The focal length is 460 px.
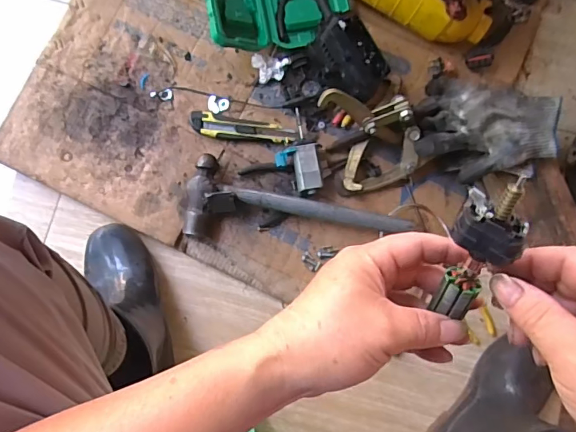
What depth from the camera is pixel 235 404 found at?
0.25m

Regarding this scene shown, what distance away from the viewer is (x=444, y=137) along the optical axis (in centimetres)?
65.9

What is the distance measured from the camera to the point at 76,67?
70.4 centimetres

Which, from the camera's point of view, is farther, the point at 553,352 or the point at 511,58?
the point at 511,58

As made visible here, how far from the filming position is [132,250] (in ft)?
2.09

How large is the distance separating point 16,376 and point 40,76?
59.7cm

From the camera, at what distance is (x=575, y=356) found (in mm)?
240

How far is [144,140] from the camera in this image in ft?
2.30

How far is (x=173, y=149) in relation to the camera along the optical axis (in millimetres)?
697

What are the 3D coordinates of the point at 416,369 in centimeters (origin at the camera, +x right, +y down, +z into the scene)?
(18.6, 22.4, 68.3)

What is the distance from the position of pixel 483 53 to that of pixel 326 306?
63.6 cm

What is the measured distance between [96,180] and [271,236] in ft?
0.92

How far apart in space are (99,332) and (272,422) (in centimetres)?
34.6

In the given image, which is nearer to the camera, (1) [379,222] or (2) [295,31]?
(1) [379,222]

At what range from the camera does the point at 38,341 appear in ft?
0.88

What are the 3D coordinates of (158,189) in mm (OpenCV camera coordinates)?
(-198, -41, 685)

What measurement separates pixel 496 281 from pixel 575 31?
712mm

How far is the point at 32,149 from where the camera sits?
2.222 feet

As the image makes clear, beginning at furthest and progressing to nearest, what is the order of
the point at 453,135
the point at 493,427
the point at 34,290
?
the point at 453,135 > the point at 493,427 > the point at 34,290

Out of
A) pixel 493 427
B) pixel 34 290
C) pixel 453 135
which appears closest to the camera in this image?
pixel 34 290

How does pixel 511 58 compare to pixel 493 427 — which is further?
pixel 511 58

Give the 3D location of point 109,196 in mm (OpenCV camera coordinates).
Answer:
(-271, -29, 677)

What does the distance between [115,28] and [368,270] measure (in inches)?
25.16
